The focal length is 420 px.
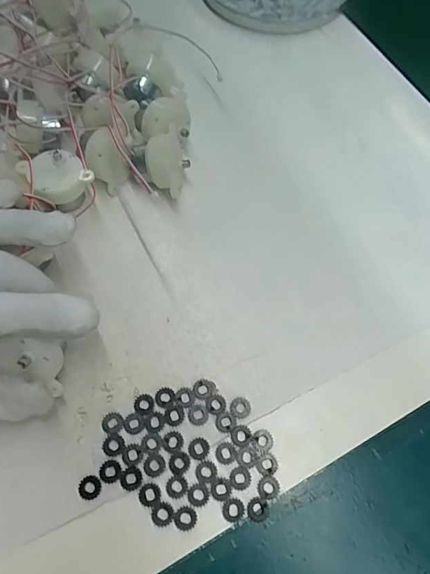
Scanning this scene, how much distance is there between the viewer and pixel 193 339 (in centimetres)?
23.5

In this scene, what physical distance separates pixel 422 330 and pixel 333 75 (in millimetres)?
207

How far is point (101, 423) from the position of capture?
0.707 ft

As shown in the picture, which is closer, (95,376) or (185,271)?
(95,376)

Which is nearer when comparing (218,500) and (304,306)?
(218,500)

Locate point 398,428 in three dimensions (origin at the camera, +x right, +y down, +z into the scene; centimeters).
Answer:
(9.5, 7.3, 21.9)

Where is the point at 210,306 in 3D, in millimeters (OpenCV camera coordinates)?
(-2, 11, 243)

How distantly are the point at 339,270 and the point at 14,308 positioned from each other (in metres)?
0.18

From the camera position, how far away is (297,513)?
0.20 m

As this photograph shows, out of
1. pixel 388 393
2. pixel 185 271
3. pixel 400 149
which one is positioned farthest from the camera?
pixel 400 149

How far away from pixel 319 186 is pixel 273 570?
0.22 metres

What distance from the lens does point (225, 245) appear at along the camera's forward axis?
25.7 cm

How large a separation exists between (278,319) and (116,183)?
132 mm

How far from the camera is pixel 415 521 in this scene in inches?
7.96

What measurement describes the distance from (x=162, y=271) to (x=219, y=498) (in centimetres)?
12.5

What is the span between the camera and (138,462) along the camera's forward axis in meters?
0.21

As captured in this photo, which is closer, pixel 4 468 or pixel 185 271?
pixel 4 468

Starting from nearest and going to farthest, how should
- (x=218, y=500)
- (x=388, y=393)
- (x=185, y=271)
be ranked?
(x=218, y=500) → (x=388, y=393) → (x=185, y=271)

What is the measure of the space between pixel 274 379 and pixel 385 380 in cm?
6.0

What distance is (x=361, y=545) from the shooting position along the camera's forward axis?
0.20 metres

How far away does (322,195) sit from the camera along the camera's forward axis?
27.8cm

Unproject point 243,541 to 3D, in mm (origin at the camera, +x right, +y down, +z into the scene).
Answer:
(13, 118, 198)

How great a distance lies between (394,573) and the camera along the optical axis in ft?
0.64
